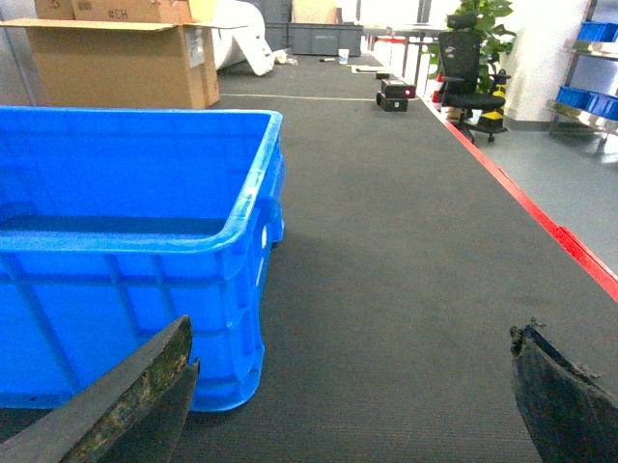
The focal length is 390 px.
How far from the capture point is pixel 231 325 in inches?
10.85

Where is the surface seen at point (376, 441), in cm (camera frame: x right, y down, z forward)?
(4.7, 15.9, 30.3)

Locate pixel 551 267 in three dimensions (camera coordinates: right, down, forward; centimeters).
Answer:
(31.4, 3.7, 51.5)

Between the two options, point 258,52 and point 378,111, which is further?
point 258,52

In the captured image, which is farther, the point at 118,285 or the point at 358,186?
the point at 358,186

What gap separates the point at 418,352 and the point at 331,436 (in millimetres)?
123

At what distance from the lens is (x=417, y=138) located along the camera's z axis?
1.02m

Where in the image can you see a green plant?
[483,23]

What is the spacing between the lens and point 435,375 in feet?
1.17

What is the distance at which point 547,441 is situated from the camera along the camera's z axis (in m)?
0.09

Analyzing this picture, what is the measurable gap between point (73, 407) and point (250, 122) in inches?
18.31

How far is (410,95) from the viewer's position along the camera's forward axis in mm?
1263

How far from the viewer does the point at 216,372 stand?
0.973 feet

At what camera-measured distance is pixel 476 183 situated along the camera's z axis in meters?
0.77

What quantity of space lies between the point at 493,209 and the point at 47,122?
68.5 centimetres

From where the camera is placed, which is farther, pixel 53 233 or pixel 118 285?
pixel 53 233

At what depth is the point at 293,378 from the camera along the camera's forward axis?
350mm

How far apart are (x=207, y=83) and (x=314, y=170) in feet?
2.16

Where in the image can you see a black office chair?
[463,68]
